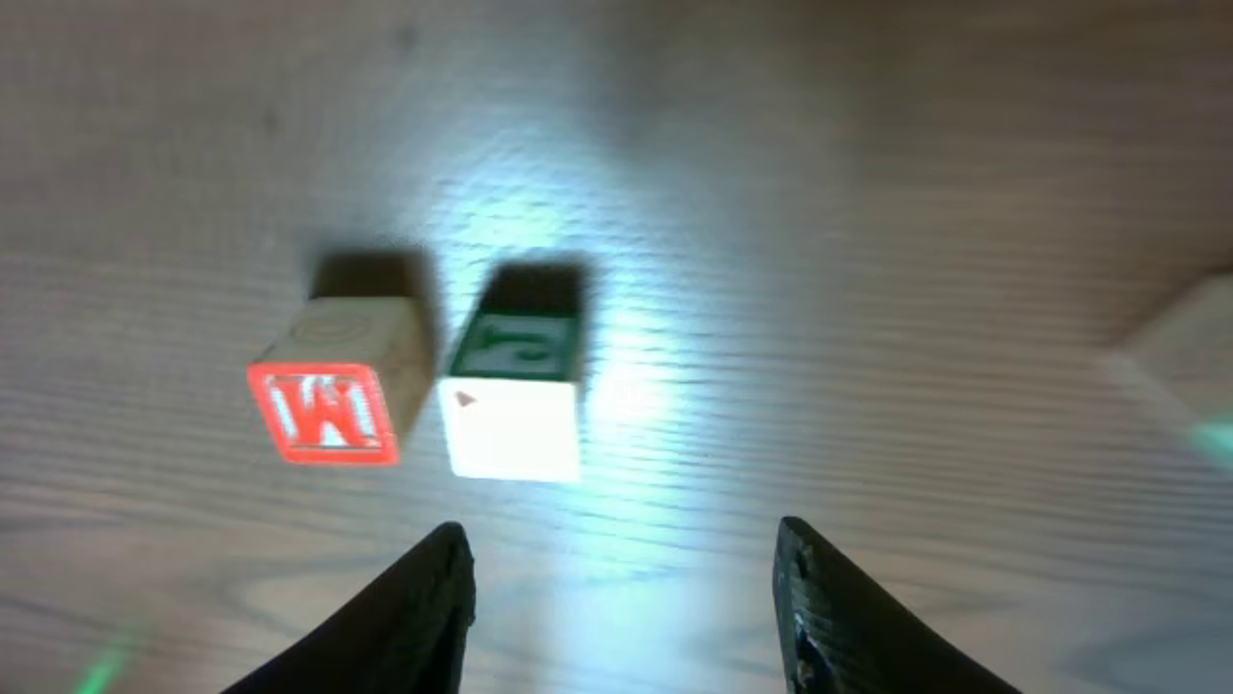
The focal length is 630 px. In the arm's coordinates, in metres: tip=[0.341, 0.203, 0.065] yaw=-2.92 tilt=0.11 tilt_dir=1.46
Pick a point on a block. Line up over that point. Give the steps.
Block: at (340, 376)
Spot straight below the gripper: (623, 326)
Error right in the image ≈ -0.062 m
Error up in the image ≈ 0.002 m
Image right, in the arm's axes = (cos(yaw), sin(yaw)) = (cos(-2.92), sin(-2.92)) = (-0.976, -0.220)
Image up, in the arm's axes = (-sin(yaw), cos(yaw)) = (0.220, -0.976)
Move = error right * image right + error up * image up = -0.062 * (-0.976, -0.220) + 0.002 * (0.220, -0.976) = (0.061, 0.012) m
New position = tip + move = (0.341, 0.203) + (0.061, 0.012) = (0.402, 0.215) m
Distance to move = sqrt(0.061^2 + 0.012^2) = 0.062 m
Lined up to begin with (within 0.02 m)? 0.062 >= 0.02, so no
